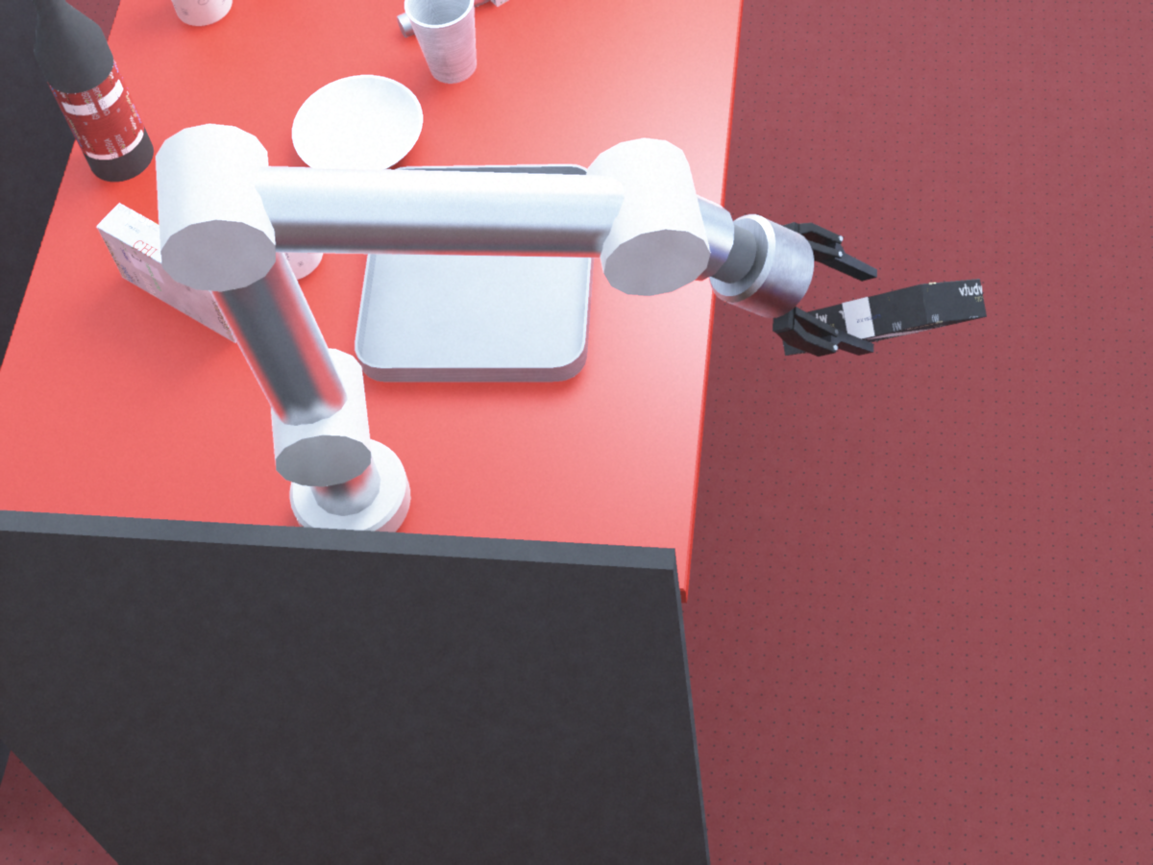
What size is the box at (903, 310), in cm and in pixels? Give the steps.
True size ≈ 13.8 cm
Opposite edges: (833, 327), (982, 293)
Size in the image = √((982 − 833)² + (327 − 293)²) = 153 px
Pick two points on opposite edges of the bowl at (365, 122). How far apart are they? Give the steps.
True size ≈ 14.5 cm
Opposite edges: (294, 120), (421, 124)
Size in the image = √((421 − 294)² + (124 − 120)²) = 127 px
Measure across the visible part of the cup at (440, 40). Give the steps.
True size ≈ 6.3 cm
Opposite edges: (419, 42), (474, 39)
Size in the image = √((474 − 419)² + (42 − 39)²) = 55 px
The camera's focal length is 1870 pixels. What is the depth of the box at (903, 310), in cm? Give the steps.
Distance = focal length × true size ÷ size in the image = 1870 × 13.8 ÷ 153 = 168.7 cm
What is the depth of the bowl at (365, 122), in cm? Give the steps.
Distance = focal length × true size ÷ size in the image = 1870 × 14.5 ÷ 127 = 213.5 cm
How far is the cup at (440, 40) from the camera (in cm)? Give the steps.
Distance = focal length × true size ÷ size in the image = 1870 × 6.3 ÷ 55 = 214.2 cm
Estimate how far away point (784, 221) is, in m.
3.15
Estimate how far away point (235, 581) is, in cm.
164.9
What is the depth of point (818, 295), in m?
3.06
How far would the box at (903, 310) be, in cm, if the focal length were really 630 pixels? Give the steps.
Distance = focal length × true size ÷ size in the image = 630 × 13.8 ÷ 153 = 56.8 cm
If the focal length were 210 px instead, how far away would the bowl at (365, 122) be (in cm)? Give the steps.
Distance = focal length × true size ÷ size in the image = 210 × 14.5 ÷ 127 = 24.0 cm
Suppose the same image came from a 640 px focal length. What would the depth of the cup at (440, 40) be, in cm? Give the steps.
Distance = focal length × true size ÷ size in the image = 640 × 6.3 ÷ 55 = 73.3 cm
